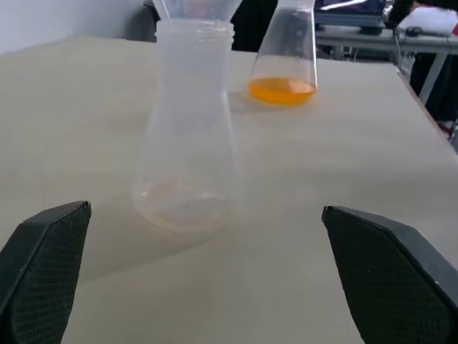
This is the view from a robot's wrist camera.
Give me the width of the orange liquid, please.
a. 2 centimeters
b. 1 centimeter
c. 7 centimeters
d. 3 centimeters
d.
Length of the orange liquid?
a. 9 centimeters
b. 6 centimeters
a.
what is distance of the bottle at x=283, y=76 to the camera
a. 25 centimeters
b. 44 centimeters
b.
